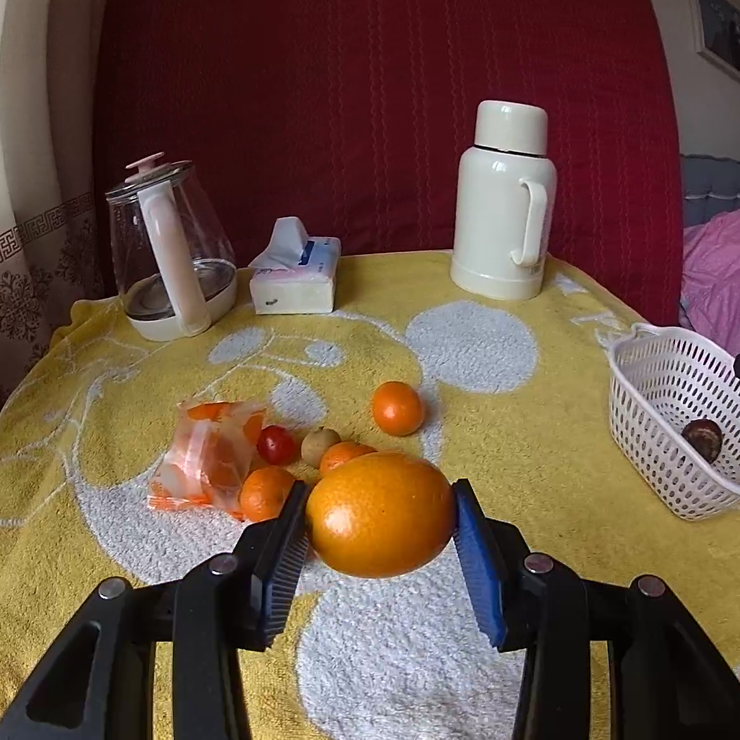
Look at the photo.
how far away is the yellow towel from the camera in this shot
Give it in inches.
5.9 inches
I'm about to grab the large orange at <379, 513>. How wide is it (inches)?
1.6 inches
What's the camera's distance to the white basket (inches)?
11.5 inches
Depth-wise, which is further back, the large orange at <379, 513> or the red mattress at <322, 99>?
The red mattress
